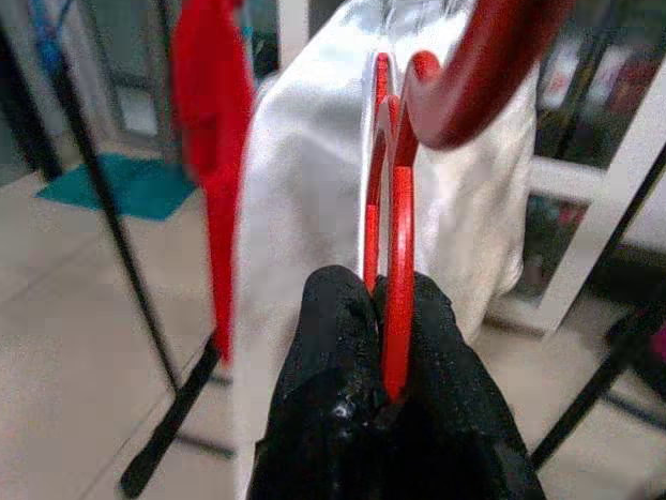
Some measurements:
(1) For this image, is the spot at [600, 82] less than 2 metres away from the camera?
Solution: Yes
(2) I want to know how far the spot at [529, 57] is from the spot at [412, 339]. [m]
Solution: ~0.043 metres
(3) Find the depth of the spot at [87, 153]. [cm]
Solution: Roughly 56.1 centimetres.
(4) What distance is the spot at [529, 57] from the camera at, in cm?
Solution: About 4.6 centimetres.
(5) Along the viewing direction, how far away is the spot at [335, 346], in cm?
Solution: About 6.4 centimetres from the camera.
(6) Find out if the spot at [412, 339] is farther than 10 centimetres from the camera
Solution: No
